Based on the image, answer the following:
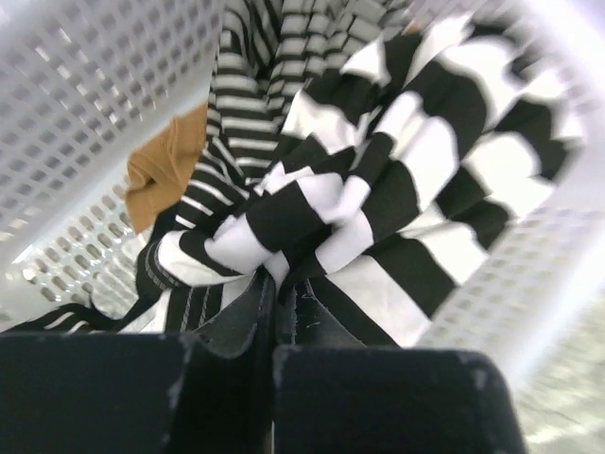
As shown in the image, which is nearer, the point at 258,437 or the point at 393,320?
the point at 258,437

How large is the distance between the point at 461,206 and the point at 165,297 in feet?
0.414

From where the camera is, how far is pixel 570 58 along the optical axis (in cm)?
17.7

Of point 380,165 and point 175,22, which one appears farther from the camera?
point 175,22

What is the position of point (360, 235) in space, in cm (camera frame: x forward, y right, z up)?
(13.1, 2.1, -0.2)

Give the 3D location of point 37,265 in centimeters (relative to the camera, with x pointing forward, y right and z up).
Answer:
(23.0, -16.5, -2.2)

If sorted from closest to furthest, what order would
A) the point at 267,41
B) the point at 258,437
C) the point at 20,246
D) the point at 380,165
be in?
the point at 258,437
the point at 380,165
the point at 267,41
the point at 20,246

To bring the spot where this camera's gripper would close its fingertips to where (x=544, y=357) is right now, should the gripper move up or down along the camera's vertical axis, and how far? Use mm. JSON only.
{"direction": "down", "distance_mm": 41}

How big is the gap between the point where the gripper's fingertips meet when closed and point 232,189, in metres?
0.051

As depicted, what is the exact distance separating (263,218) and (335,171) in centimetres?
3.1

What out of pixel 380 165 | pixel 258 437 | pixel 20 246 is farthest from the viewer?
pixel 20 246

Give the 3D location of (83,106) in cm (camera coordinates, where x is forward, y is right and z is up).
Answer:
(19.1, -11.4, 6.4)

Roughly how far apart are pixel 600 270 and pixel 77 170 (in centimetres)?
28.4

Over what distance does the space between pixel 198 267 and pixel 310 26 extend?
126 millimetres

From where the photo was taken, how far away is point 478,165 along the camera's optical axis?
14.7cm

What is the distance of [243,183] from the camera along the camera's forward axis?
17.5cm

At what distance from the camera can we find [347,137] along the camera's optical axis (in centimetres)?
13.7

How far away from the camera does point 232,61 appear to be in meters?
0.169

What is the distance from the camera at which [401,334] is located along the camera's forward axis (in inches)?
5.75

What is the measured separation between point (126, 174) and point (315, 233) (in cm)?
15.8

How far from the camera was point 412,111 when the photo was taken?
0.437ft

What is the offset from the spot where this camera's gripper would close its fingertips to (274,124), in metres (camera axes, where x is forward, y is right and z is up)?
(0.025, -0.007, 0.067)

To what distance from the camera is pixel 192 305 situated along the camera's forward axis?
146 mm

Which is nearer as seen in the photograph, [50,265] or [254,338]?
[254,338]

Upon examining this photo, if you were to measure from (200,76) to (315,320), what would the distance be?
0.196 m

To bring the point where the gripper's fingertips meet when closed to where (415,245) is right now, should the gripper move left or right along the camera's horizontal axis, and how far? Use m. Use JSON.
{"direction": "right", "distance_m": 0.052}

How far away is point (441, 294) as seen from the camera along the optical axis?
15.0 cm
